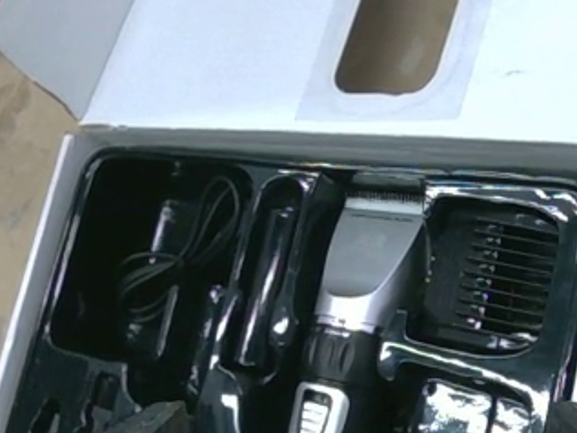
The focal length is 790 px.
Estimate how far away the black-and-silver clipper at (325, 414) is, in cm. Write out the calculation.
Real size ≈ 3.3 cm
Opposite edges: (296, 407), (379, 428)
Size in the image = sqrt((379 - 296)^2 + (428 - 407)^2) = 86 px
Distance from the camera = focal length * real size / size in the image = 790 * 3.3 / 86 = 30.3 cm
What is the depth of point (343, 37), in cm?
31.9
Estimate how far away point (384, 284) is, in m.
0.297
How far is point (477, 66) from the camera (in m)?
0.283
